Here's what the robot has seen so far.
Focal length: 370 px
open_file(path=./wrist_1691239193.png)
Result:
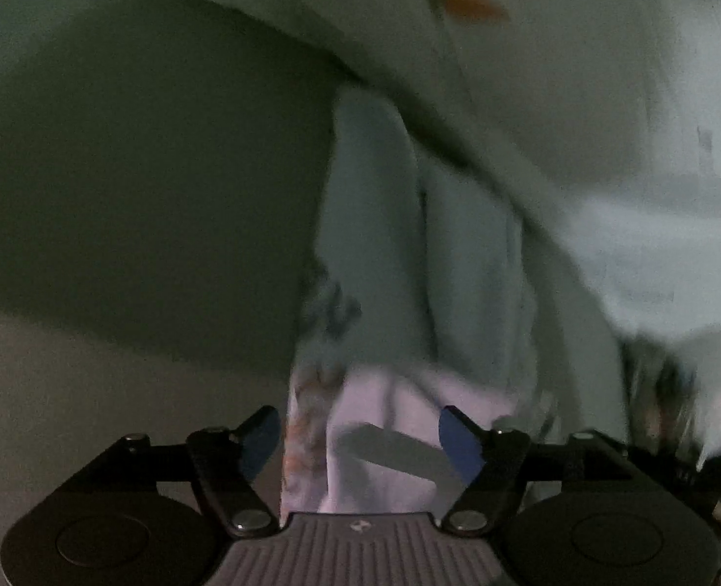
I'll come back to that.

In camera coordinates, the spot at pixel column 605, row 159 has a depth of 13 inches.
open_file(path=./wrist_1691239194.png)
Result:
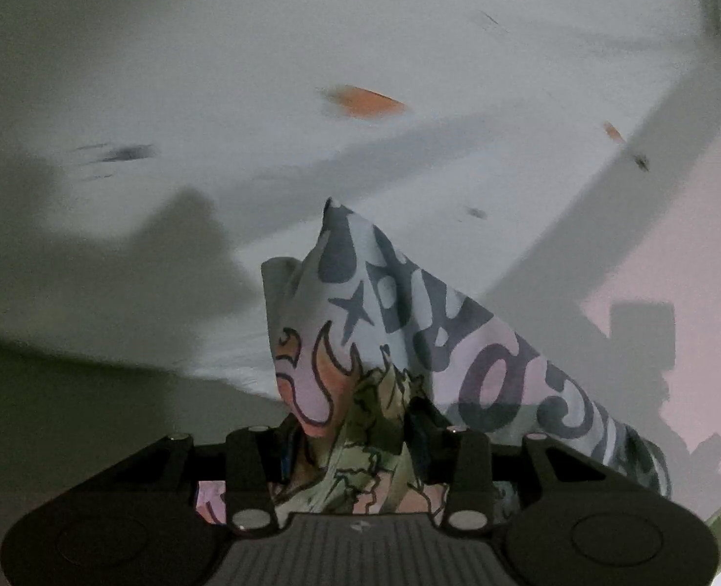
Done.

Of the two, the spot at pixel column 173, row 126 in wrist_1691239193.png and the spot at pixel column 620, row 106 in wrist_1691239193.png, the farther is the spot at pixel column 620, row 106 in wrist_1691239193.png.
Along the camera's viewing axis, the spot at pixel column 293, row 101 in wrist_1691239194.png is 12 inches out.
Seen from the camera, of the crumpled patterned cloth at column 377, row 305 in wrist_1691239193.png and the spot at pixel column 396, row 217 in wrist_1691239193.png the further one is the spot at pixel column 396, row 217 in wrist_1691239193.png.
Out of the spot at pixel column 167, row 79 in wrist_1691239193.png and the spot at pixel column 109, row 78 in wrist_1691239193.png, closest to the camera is the spot at pixel column 109, row 78 in wrist_1691239193.png.
